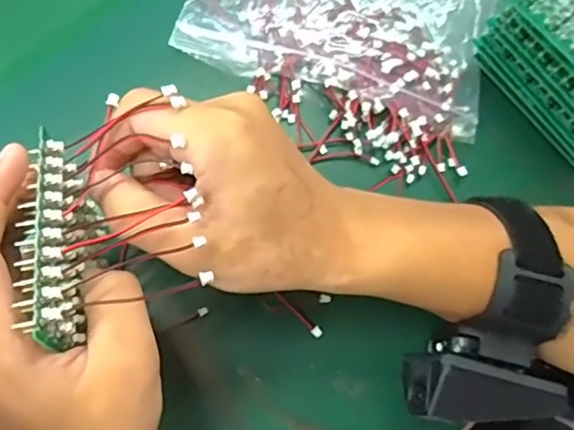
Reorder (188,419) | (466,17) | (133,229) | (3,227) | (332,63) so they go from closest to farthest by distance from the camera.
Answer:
1. (3,227)
2. (133,229)
3. (188,419)
4. (332,63)
5. (466,17)

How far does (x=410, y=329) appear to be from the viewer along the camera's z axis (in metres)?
0.31

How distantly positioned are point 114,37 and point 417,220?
8.08 inches

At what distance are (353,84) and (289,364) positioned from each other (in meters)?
0.15

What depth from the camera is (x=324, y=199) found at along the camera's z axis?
25.3 centimetres

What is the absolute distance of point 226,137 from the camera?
22.0cm

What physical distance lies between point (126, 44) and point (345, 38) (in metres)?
0.12

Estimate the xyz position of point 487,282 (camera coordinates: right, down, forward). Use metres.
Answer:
(0.083, 0.028, 0.261)

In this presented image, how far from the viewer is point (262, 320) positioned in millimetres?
309

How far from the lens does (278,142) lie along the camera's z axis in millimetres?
237

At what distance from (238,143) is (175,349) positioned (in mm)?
124

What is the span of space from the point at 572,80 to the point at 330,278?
0.17m

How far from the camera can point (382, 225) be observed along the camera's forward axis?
0.26 metres

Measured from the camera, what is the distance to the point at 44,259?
20.8 cm

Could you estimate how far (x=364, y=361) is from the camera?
309mm

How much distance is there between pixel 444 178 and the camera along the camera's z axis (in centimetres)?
34.2

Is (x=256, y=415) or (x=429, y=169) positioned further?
(x=429, y=169)

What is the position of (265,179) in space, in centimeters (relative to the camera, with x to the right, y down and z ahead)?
(-0.9, -1.3, 22.7)

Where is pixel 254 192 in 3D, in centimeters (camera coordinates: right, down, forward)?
(-1.3, -0.8, 22.7)

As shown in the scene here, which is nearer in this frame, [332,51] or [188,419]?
[188,419]

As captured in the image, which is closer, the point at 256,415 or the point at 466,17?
the point at 256,415

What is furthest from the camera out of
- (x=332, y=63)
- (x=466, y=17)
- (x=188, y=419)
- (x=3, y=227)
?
(x=466, y=17)

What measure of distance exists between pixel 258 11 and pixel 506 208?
0.18 metres
